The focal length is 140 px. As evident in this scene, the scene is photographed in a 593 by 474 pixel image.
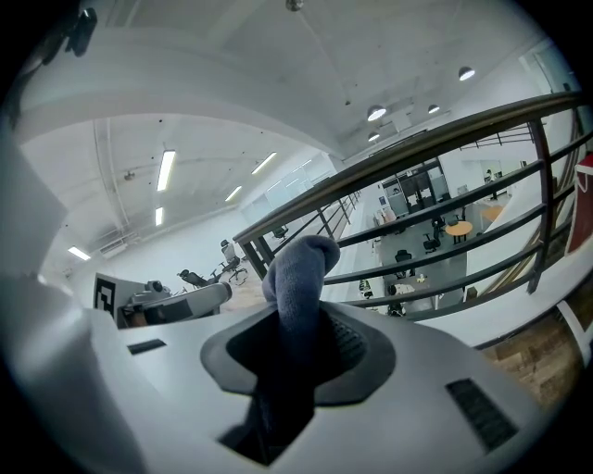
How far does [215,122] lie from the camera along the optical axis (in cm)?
261.4

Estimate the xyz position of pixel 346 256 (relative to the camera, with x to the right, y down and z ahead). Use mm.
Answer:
(692, 327, 1872)

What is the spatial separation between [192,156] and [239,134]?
1551 mm

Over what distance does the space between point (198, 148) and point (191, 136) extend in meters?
0.592

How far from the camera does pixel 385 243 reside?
663.7 centimetres

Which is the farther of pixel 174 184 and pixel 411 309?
pixel 174 184

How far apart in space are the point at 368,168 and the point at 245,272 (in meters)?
4.848

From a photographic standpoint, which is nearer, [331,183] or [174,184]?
[331,183]

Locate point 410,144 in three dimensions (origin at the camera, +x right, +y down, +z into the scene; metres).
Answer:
(0.356, -0.281, 0.326)

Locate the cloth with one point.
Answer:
(299, 269)

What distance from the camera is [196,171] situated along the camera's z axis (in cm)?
393.6

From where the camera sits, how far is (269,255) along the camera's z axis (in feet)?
2.616

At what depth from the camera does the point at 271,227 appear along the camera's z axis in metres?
0.712

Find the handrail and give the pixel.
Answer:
[435, 139]

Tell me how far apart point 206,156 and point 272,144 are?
2.640 metres

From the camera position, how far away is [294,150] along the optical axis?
17.733 feet

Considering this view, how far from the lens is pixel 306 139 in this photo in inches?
104.09

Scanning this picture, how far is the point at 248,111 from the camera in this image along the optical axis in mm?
1225

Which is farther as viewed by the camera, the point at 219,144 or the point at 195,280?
the point at 219,144
